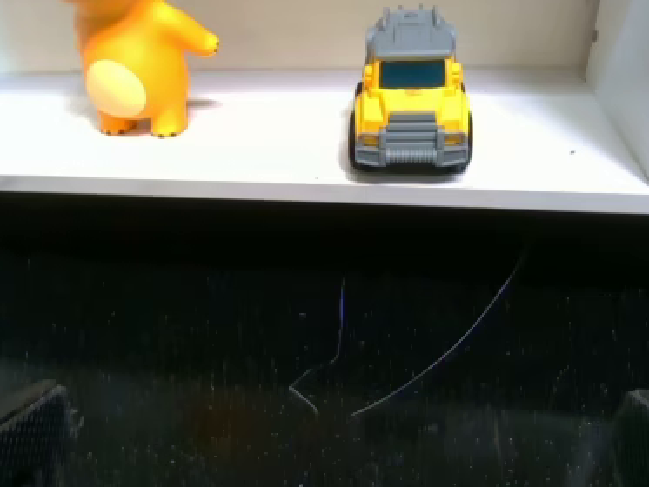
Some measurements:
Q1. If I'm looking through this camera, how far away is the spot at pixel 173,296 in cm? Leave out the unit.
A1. 37.3

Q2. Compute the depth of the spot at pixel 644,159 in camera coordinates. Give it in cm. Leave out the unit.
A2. 29.3

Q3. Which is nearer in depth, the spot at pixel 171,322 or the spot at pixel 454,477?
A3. spot at pixel 454,477

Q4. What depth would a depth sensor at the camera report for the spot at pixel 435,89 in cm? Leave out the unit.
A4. 27.5

